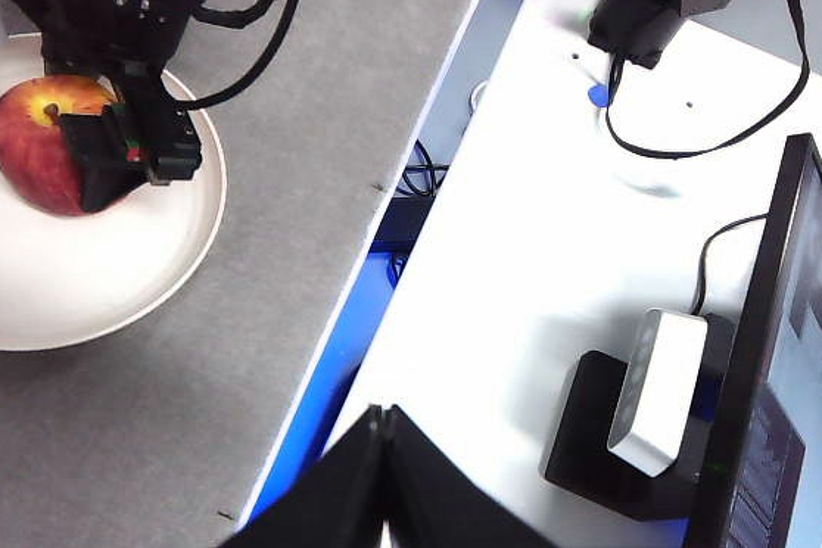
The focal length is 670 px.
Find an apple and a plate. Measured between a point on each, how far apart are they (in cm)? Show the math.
Apple: at (30, 153), depth ≈ 36.5 cm
Plate: at (5, 274), depth ≈ 37.8 cm
Difference in the image plane ≈ 6.9 cm
Depth difference = 37.8 - 36.5 = 1.3 cm
Distance = √(difference in the image plane² + depth difference²) = √(6.9² + 1.3²) = 7.0 cm
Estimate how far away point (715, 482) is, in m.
0.33
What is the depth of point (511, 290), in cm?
50.6
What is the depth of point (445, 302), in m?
0.49
